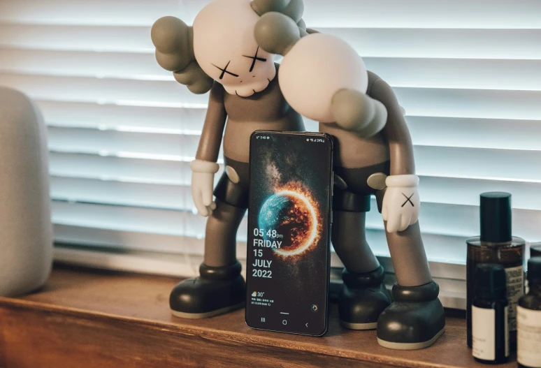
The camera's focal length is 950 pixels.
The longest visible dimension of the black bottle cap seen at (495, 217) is 3.9 centimeters.
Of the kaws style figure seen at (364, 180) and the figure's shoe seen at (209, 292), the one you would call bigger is the kaws style figure.
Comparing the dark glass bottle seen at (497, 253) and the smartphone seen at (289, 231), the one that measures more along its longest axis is the smartphone.
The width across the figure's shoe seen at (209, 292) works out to 4.5 centimeters.
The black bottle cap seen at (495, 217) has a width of 2.3 centimeters.
